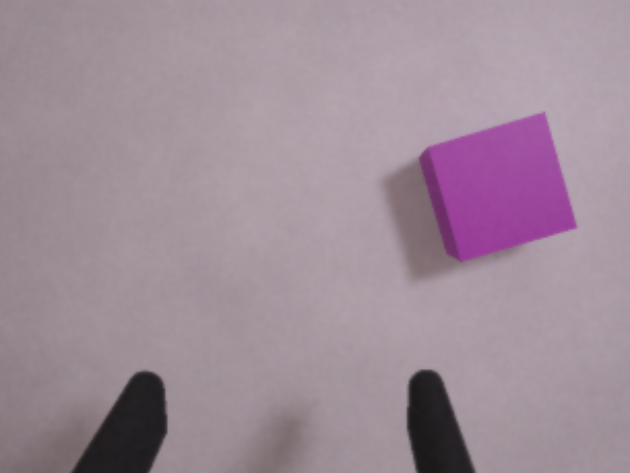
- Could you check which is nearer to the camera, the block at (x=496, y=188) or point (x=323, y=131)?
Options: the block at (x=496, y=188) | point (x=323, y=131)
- the block at (x=496, y=188)
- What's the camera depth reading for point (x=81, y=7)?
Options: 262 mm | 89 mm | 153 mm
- 262 mm
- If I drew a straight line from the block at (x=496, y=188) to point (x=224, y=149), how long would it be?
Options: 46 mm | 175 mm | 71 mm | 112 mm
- 112 mm
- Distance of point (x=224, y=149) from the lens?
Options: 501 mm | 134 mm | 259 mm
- 259 mm
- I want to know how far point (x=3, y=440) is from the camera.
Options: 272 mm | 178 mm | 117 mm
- 272 mm
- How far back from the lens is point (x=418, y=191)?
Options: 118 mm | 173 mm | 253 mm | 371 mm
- 253 mm
